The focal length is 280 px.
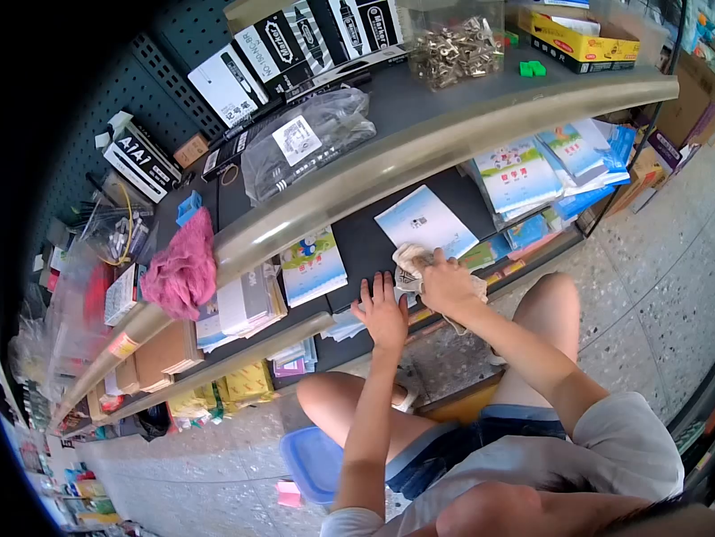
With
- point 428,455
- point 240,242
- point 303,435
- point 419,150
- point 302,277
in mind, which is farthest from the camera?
point 303,435

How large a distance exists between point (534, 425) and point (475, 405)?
174 millimetres

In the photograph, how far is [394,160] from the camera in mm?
243

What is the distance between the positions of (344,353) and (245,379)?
432 mm

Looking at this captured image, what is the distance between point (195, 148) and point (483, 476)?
0.649 m

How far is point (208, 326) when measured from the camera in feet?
2.095

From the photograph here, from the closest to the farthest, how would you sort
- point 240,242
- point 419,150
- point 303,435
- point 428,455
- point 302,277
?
point 419,150 → point 240,242 → point 428,455 → point 302,277 → point 303,435

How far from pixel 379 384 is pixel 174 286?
0.348 m

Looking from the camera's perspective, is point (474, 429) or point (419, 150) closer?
point (419, 150)

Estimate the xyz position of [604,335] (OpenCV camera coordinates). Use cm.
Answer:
(105.0, 29.4, 79.8)

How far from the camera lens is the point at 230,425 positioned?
113.6cm

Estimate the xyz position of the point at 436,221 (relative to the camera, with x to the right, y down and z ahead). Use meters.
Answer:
(0.165, -0.100, 0.559)

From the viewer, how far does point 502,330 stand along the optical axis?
373 mm

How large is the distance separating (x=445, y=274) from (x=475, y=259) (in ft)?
1.864

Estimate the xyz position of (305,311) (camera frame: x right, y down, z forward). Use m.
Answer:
(-0.113, 0.092, 0.585)

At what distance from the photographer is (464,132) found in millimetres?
231

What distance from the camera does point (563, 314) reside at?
428 mm

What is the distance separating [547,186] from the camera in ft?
1.488

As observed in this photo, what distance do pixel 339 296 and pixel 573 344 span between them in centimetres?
50.5

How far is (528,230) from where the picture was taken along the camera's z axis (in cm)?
85.2

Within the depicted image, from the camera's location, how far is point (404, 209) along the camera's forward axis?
0.594m

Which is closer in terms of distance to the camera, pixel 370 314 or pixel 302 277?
pixel 370 314

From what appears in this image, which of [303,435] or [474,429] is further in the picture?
[303,435]
